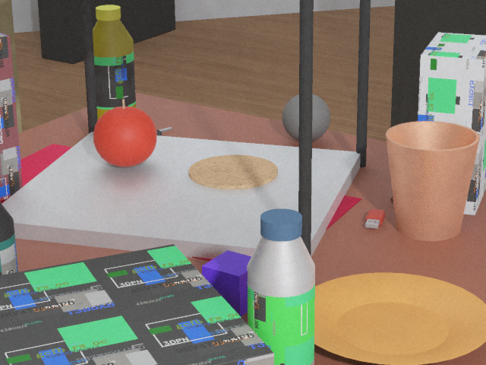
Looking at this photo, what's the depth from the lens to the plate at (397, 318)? 1.0 meters
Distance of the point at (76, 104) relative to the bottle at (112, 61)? 2.2 meters
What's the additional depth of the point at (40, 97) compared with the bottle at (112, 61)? 2.2 meters
